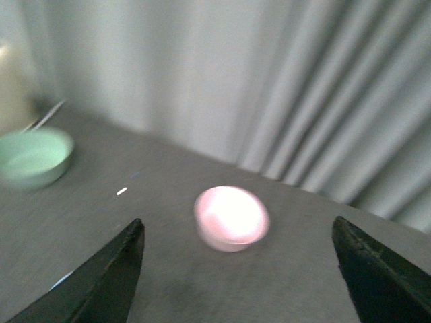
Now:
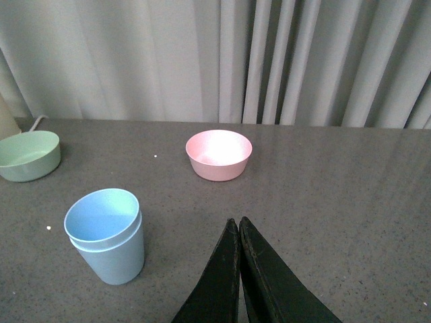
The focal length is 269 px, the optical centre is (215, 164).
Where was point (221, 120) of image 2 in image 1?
[241, 166]
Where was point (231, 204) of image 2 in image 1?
[225, 286]
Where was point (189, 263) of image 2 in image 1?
out of view
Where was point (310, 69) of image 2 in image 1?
[352, 150]
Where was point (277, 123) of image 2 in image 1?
[298, 185]
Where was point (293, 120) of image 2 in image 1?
[315, 188]
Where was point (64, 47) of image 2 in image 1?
[103, 45]
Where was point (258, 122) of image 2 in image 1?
[279, 179]
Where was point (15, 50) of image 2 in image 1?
[53, 31]
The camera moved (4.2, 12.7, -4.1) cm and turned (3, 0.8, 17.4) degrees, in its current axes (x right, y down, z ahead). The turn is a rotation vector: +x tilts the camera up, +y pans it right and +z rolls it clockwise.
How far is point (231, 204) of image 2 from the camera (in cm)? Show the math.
Match in image 1: (225, 286)
Lens distortion: small
Without the rotation = (225, 286) rotated by (-3, -0.8, -17.4) degrees = (261, 295)
Parallax in y = 295 − 204 = 91 px
Pixels from centre = 295 − 164 = 131 px
Depth = (focal length × move down − pixels from centre × move ahead) ÷ parallax = (269 × 12.7 − 131 × (-4.1)) ÷ 91 = (3416.3 − (-537.1)) ÷ 91 = 3953.4 ÷ 91 = 43.4 cm
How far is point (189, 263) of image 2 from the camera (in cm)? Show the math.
Match in image 1: out of view, so can't triangulate
Depth by eye ≈ 34.4 cm
